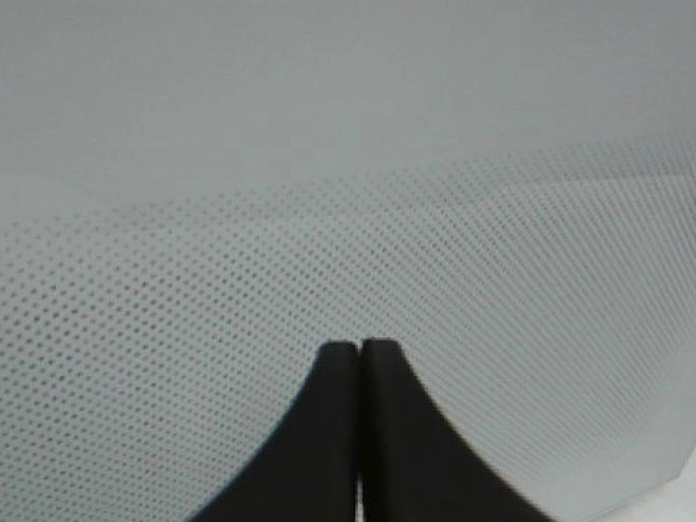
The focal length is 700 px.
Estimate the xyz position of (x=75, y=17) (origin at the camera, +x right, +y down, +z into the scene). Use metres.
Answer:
(-0.047, -0.042, 0.119)

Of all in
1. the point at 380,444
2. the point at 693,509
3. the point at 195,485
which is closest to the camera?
the point at 380,444

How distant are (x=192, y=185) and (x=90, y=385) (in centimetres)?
5.0

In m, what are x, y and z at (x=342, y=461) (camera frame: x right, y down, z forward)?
(-0.001, 0.023, 0.084)

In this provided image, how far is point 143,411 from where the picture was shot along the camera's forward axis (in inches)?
6.61

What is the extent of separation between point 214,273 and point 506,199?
80mm

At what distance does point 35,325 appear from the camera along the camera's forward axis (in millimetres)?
145

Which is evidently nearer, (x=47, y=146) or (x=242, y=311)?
(x=47, y=146)

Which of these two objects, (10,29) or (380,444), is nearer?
(380,444)

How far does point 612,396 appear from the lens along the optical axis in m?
0.268

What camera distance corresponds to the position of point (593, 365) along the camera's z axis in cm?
25.1

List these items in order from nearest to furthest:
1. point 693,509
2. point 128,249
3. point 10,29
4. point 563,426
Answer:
1. point 10,29
2. point 128,249
3. point 563,426
4. point 693,509

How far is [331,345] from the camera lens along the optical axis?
0.383ft

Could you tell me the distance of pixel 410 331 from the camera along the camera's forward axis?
0.645ft

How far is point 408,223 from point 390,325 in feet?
0.102

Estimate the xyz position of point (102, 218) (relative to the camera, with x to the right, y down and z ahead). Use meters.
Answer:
(-0.048, -0.009, 0.140)

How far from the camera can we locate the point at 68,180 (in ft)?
0.438

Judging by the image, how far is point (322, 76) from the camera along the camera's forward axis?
0.144m

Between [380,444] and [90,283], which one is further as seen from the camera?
[90,283]

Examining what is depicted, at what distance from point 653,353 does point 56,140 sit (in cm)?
22.3

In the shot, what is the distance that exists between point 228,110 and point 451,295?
8.7 cm

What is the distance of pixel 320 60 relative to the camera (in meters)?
0.142

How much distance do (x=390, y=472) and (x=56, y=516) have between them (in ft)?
0.402
